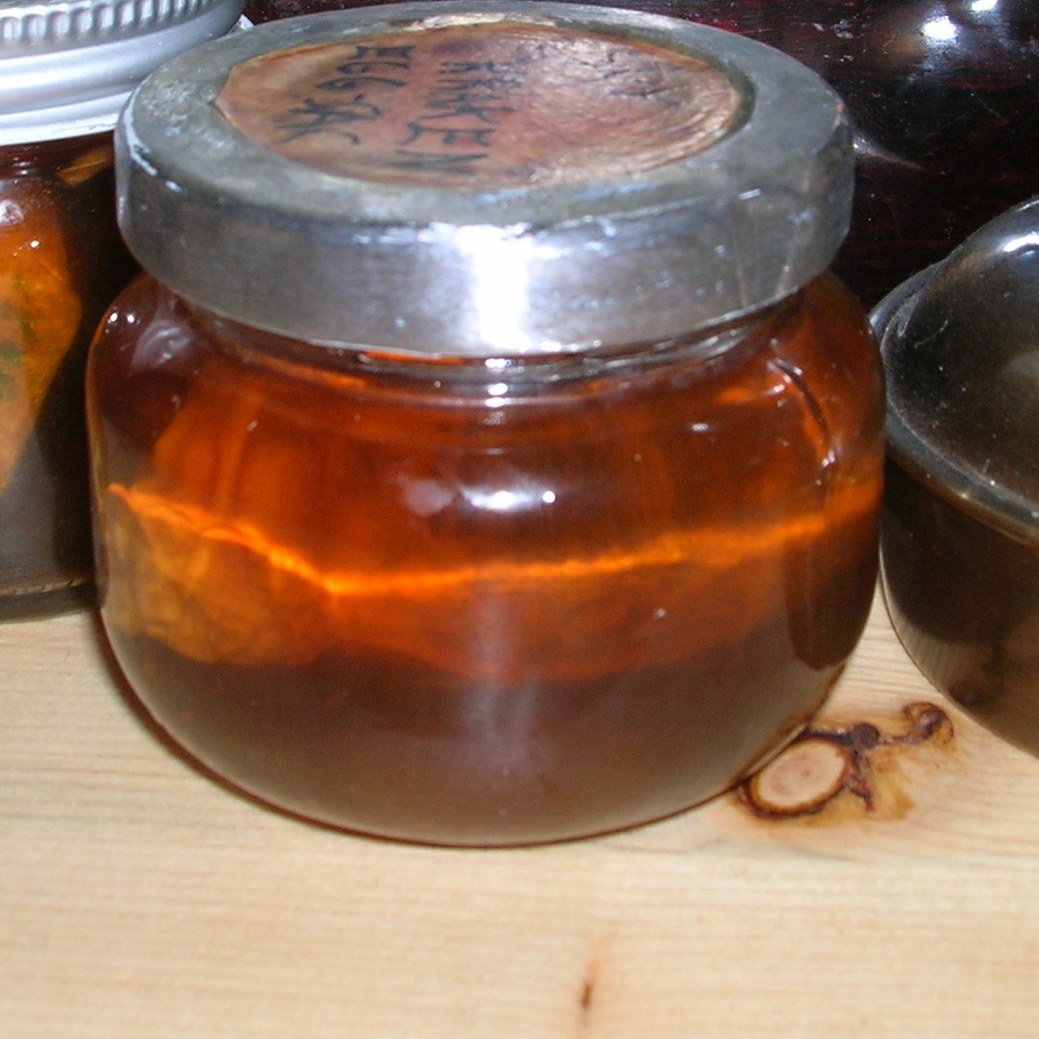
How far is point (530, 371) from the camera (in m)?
0.201
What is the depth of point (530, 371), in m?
0.201
